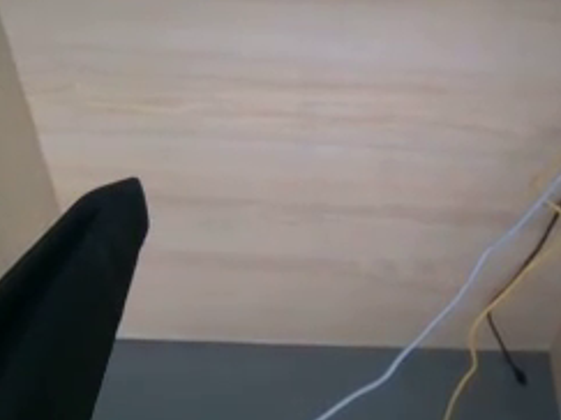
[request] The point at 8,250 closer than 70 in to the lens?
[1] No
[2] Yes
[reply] [2]
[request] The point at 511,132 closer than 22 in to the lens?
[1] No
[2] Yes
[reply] [1]
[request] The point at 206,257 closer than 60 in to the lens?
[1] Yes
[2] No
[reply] [1]
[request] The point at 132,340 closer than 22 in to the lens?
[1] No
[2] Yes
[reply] [1]
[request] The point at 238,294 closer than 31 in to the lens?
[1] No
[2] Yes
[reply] [1]
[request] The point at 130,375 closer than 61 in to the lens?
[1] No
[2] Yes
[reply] [2]
